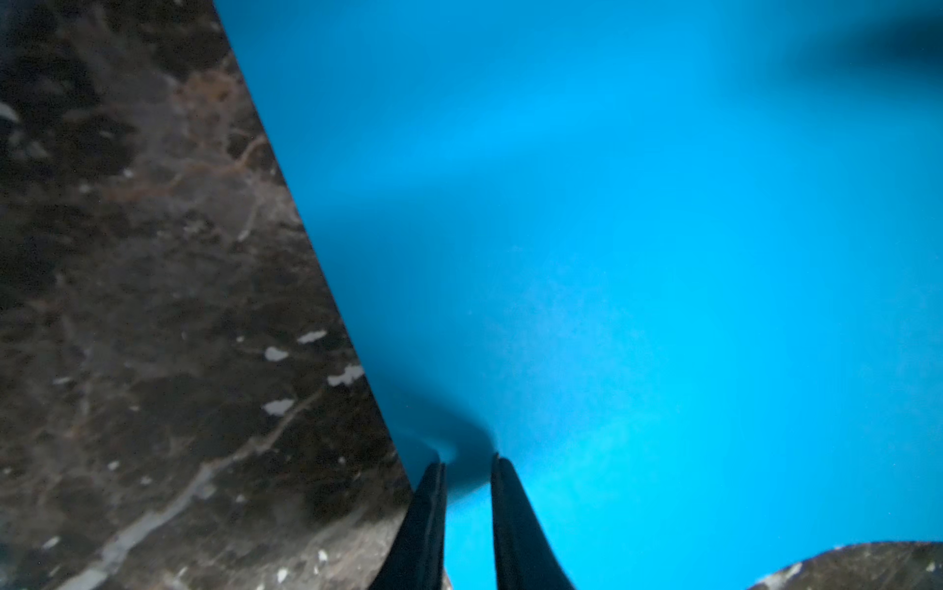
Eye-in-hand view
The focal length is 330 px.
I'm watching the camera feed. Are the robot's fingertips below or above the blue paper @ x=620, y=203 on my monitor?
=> below
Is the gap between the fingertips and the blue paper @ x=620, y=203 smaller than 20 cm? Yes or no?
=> yes
